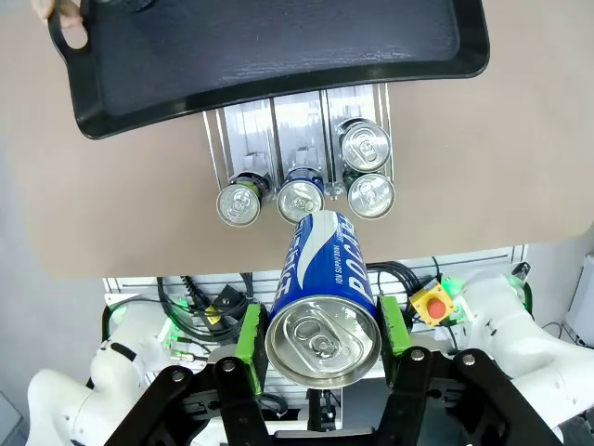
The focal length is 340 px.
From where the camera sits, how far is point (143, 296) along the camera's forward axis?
0.745m

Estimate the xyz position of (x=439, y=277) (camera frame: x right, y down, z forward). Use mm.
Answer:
(319, 112, 700)

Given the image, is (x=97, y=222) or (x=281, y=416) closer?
(x=97, y=222)

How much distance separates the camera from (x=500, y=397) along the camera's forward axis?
3.00 inches

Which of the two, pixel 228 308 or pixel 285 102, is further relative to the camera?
pixel 228 308

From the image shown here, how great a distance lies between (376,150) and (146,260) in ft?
1.458

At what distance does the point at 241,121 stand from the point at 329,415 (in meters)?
0.758

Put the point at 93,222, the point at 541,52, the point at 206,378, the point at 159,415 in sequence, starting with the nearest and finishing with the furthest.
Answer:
the point at 159,415 < the point at 206,378 < the point at 541,52 < the point at 93,222

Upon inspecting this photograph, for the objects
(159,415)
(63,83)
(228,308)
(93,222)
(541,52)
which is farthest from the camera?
(228,308)

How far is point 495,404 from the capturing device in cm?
7.4

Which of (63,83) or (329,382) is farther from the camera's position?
(63,83)

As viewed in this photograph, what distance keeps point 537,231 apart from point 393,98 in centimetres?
36.1

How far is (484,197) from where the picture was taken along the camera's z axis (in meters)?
0.488

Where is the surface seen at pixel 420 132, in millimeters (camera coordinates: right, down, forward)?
(183, -140, 460)

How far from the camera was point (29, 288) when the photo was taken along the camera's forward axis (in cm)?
173.2

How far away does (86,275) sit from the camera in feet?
1.936

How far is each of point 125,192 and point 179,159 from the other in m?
0.121

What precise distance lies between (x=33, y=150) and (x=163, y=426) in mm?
663

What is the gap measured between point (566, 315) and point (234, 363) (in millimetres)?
2282

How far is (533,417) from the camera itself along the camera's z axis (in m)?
0.066

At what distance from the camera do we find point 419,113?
0.451 m

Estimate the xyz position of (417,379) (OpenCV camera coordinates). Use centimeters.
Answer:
(3.7, 4.6, 9.0)

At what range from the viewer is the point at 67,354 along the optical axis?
191.0 cm
